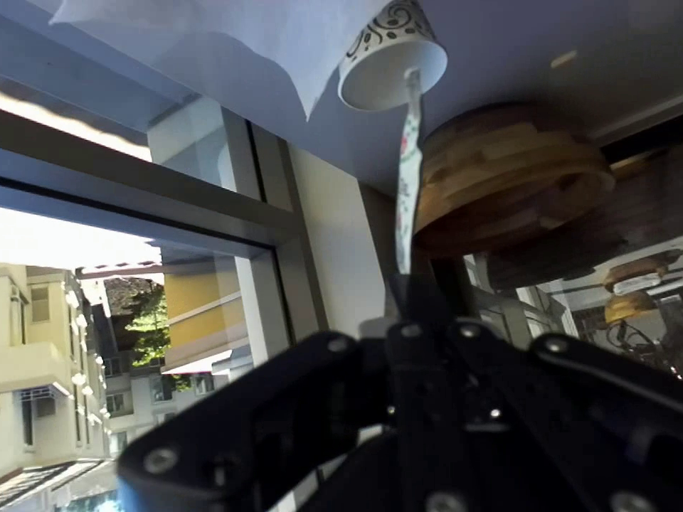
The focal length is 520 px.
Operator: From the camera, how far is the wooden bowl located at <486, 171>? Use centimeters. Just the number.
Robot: 64.0
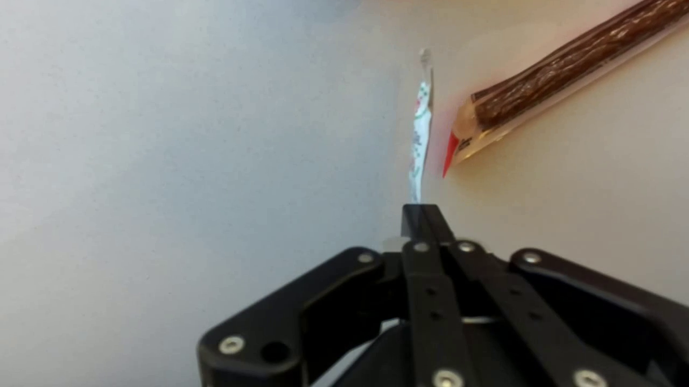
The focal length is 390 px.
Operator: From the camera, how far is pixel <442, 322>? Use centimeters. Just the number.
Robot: 8.7
